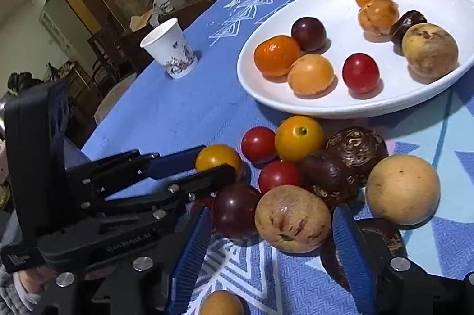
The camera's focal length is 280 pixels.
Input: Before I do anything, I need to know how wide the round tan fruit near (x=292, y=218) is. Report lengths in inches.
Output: 1.7 in
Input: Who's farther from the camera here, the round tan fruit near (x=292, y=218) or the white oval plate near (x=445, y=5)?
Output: the white oval plate
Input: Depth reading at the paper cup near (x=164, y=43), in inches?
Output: 15.0 in
